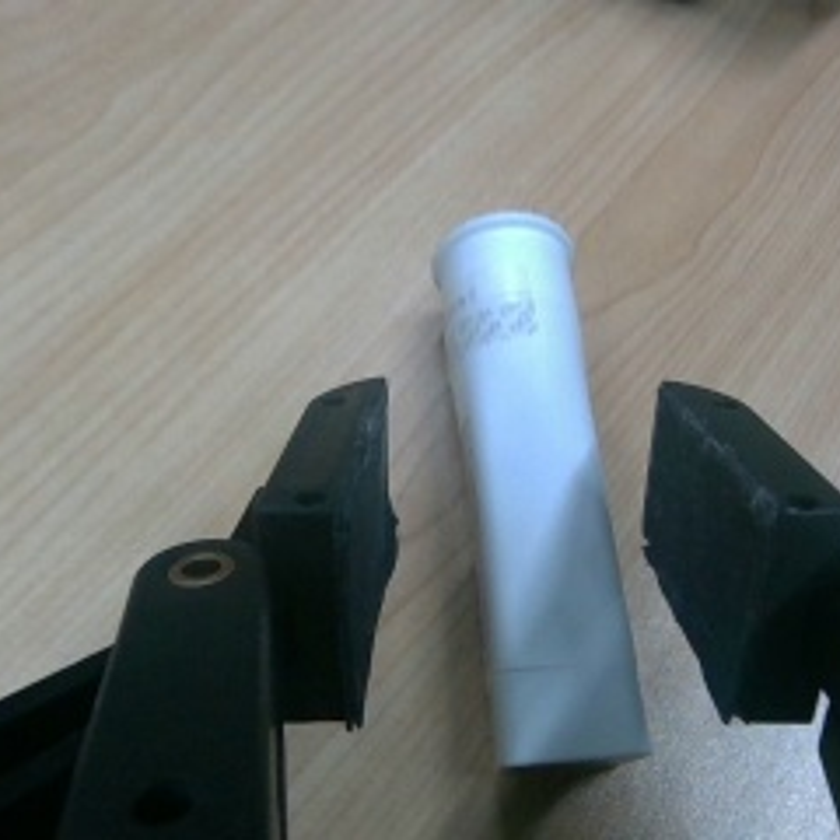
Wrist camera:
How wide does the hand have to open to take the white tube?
0.019 m
